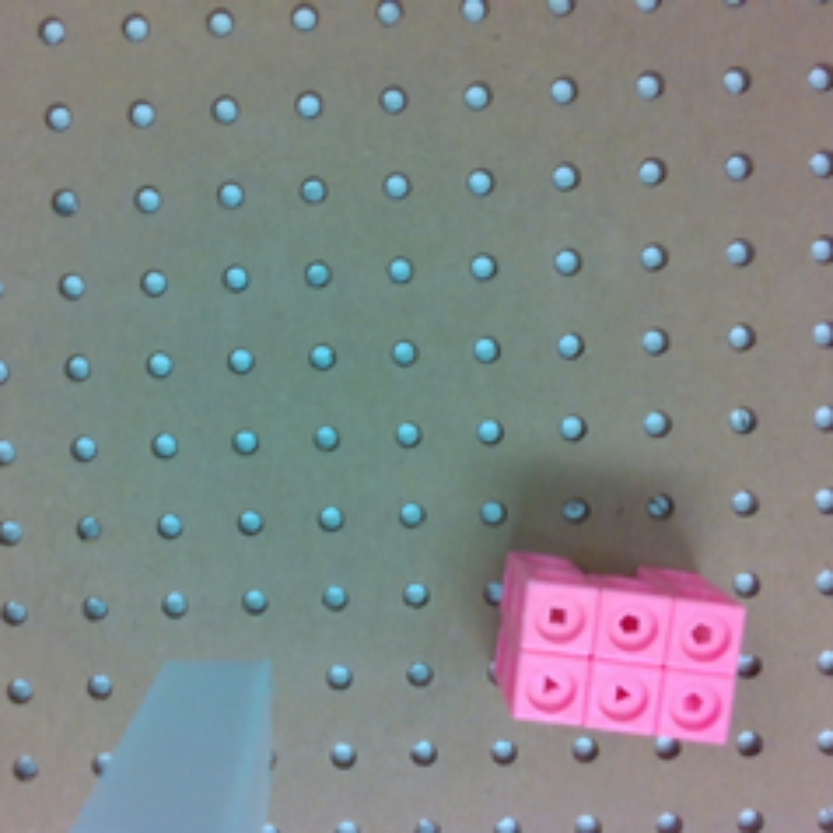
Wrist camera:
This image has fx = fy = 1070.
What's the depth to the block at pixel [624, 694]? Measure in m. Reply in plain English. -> From the lens, the block at pixel [624, 694] is about 0.298 m away.
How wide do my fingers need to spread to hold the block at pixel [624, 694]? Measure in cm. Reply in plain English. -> Measured across, the block at pixel [624, 694] comes to 1.9 cm.
